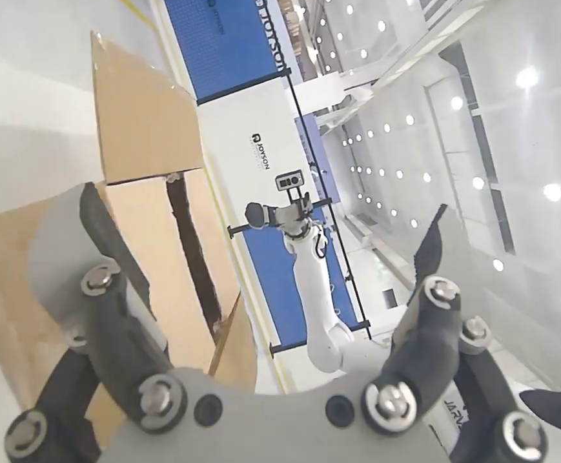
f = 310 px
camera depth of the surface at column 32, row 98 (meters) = 0.38
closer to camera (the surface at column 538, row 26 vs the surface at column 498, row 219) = surface at column 538, row 26
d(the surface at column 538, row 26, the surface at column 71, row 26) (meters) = 5.05
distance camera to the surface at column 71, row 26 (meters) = 1.49
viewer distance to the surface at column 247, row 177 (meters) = 3.20
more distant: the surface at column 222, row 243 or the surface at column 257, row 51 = surface at column 257, row 51
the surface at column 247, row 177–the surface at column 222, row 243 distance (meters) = 2.74
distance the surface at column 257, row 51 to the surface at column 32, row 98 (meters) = 2.97
